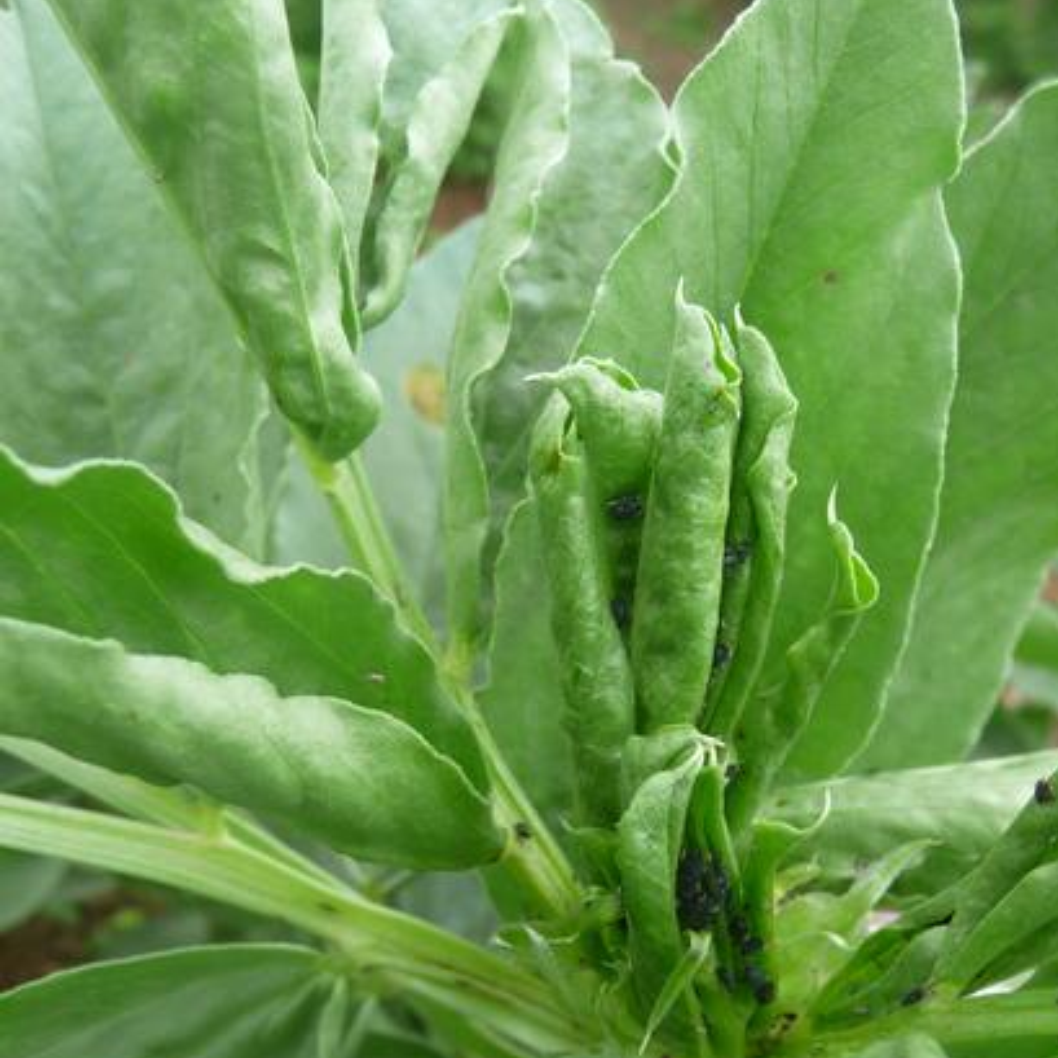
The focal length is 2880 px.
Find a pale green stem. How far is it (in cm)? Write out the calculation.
Pixel: (394, 583)
Edge pixels: (301, 438), (570, 919)
Apparent span = √((570 - 301)² + (919 - 438)²) = 551 px
Physical span ≈ 5.0 cm
Distance from the camera = focal length · physical span / apparent span = 2880 · 5.0 / 551 = 26.1 cm
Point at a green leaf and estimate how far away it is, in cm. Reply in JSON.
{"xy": [823, 267], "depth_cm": 26.3}
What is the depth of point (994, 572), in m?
0.292
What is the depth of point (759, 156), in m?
0.261
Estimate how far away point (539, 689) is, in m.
0.270
